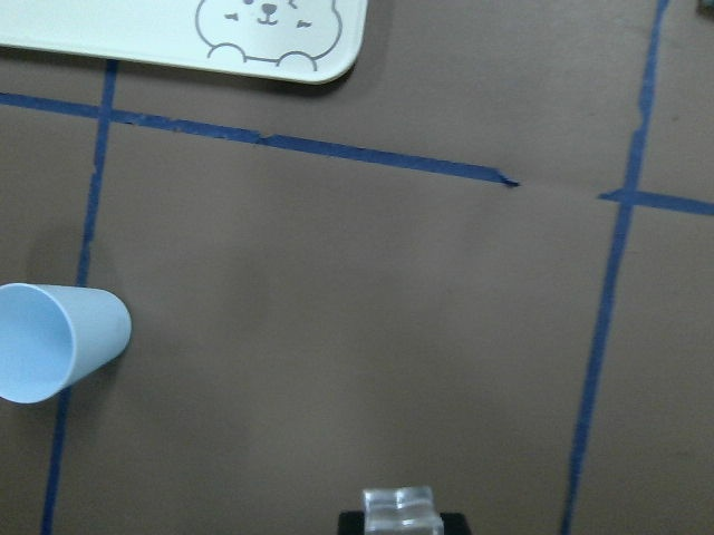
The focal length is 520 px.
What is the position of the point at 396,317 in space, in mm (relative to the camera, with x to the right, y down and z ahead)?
(28, 38, 379)

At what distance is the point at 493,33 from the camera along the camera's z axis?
0.363m

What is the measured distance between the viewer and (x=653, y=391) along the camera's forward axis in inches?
14.06

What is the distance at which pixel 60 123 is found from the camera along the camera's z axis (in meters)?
0.409

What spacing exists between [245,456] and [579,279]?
0.920ft

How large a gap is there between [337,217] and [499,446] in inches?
8.02

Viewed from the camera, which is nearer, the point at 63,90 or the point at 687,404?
the point at 687,404

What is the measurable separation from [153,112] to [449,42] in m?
0.228

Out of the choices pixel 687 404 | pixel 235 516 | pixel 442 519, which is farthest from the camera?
pixel 235 516

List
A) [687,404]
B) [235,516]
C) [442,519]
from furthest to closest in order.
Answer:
1. [235,516]
2. [687,404]
3. [442,519]

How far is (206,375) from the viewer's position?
0.400 metres

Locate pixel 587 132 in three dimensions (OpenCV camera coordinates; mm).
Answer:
(158, -93, 357)

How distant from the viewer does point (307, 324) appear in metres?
0.388

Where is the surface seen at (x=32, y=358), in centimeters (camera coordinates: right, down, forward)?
(-23.7, 6.7, 37.4)

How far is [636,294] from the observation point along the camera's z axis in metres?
0.357

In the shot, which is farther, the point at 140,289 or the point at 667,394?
the point at 140,289

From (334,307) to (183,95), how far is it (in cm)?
19.9

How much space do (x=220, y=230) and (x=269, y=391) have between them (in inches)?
5.09

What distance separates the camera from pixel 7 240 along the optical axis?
0.419 m

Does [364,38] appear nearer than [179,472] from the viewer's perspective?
Yes

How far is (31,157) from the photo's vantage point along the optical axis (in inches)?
16.28

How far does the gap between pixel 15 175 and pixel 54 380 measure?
0.173 meters

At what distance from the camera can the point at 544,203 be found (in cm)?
36.3
